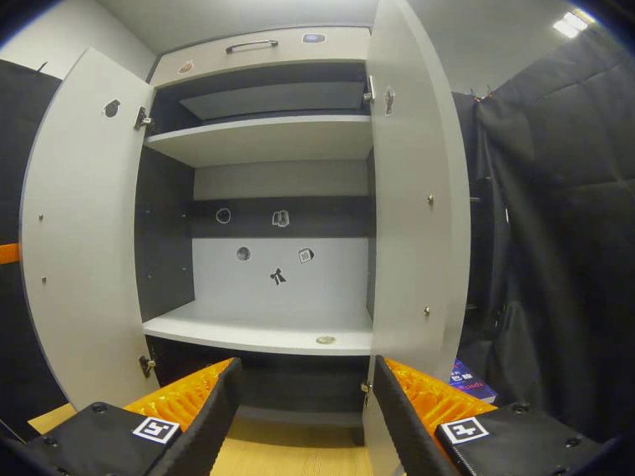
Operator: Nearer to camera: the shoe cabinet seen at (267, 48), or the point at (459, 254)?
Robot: the point at (459, 254)
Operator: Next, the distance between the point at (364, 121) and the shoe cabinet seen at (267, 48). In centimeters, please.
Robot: approx. 30.0 centimeters
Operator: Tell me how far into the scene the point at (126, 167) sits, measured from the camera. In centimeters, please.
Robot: approx. 43.1 centimeters
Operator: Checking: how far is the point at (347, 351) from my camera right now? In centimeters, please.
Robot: approx. 42.8 centimeters
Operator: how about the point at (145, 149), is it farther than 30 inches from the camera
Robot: no
